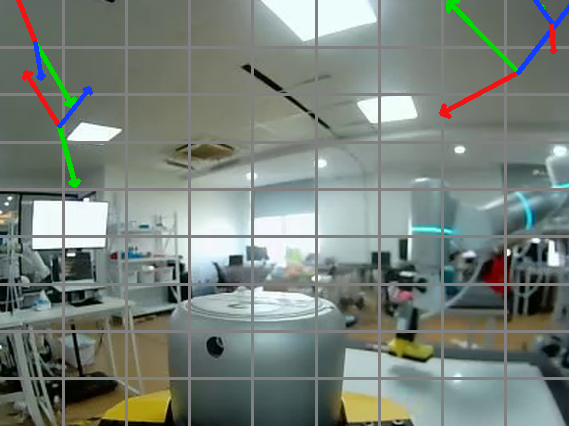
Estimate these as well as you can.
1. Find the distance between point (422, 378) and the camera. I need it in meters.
I'd estimate 0.55 meters.
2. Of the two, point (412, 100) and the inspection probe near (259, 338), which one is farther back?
Point (412, 100) is the more distant one.
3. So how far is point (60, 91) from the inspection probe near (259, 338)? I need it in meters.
Just about 3.20 meters.
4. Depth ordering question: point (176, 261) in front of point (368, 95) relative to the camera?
No
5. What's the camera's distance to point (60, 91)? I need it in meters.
Depth: 2.12 meters.
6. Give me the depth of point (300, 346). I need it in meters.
Roughly 0.06 meters.
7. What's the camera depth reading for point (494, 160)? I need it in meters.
Approximately 4.21 meters.
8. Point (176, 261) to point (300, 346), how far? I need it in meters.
That's roughly 5.26 meters.
